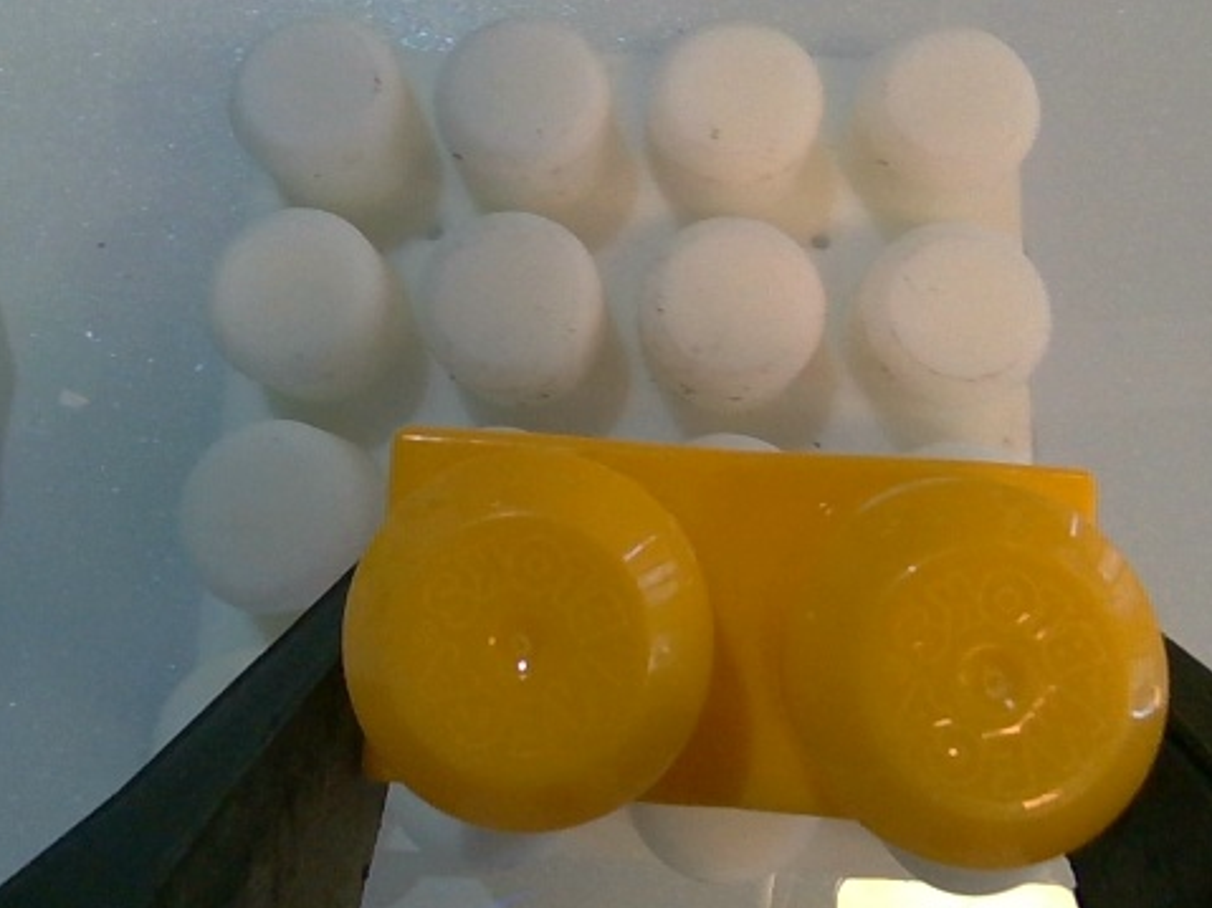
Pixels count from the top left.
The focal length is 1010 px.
**Question:** How wide do my fingers need to spread to hold the yellow block?
**Answer:** 28 millimeters or so.

**Question:** How long would the yellow block be if I held it up to a ruler?
**Answer:** It measures roughly 57 millimeters.

